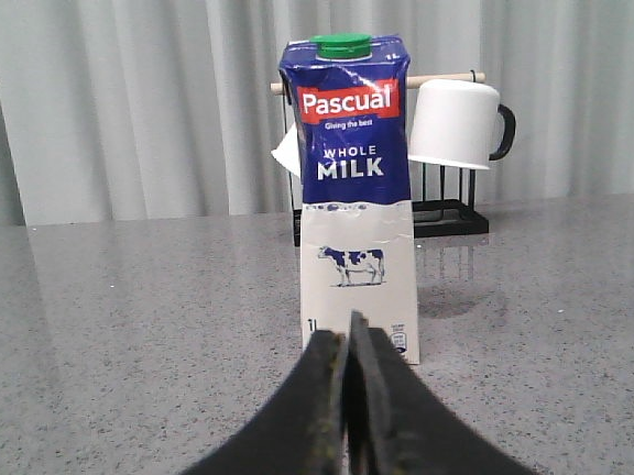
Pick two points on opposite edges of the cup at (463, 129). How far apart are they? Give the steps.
Real size ≈ 8.6 cm
Edge pixels: (458, 166), (470, 82)
Apparent size = √((470 − 458)² + (166 − 82)²) = 85 px
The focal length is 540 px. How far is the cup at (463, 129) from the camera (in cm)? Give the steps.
Depth = focal length × real size / apparent size = 540 × 8.6 / 85 = 54.6 cm
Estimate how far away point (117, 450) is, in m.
0.281
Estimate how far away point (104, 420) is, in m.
0.308
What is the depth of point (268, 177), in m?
0.796
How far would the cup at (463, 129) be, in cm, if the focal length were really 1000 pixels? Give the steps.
Depth = focal length × real size / apparent size = 1000 × 8.6 / 85 = 101.2 cm
